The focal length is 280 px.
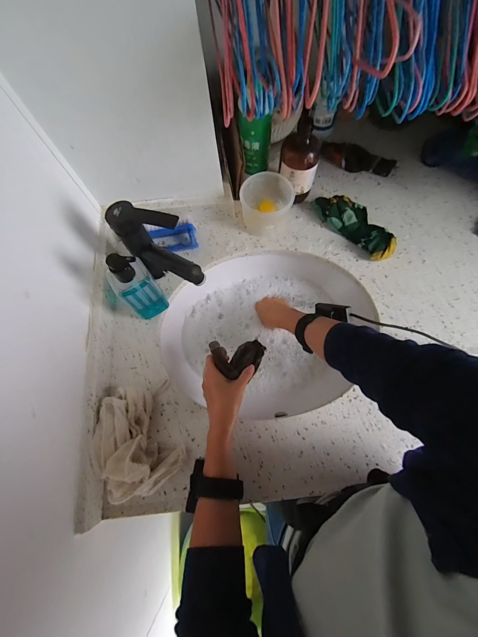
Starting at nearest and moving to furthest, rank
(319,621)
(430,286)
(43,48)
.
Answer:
1. (319,621)
2. (43,48)
3. (430,286)

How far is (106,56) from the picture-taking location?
391mm

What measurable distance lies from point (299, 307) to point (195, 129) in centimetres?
38.8

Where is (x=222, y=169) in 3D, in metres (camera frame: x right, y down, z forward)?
(-0.032, -0.286, 0.533)

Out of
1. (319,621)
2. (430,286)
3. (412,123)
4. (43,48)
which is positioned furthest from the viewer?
(412,123)

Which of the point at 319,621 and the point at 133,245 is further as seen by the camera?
the point at 133,245

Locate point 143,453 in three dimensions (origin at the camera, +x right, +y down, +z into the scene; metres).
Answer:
(-0.147, 0.208, 0.428)

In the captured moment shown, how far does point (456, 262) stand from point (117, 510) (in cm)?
74.9

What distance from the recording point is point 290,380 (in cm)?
58.1

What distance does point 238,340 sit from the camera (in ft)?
1.996

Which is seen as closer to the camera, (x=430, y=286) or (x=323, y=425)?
(x=323, y=425)

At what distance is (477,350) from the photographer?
0.492 meters

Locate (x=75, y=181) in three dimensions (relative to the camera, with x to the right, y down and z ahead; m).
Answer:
(-0.280, -0.236, 0.477)

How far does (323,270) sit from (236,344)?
10.02 inches

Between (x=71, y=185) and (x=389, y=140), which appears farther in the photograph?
(x=389, y=140)

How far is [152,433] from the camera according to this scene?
0.468 metres

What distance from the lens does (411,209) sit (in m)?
0.580

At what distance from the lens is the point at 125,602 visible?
51.2 cm

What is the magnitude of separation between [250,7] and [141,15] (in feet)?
0.487

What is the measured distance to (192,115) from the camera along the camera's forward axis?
43.7cm

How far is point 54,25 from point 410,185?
65.7 centimetres

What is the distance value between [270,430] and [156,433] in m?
0.192

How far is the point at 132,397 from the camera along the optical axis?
44.0 centimetres
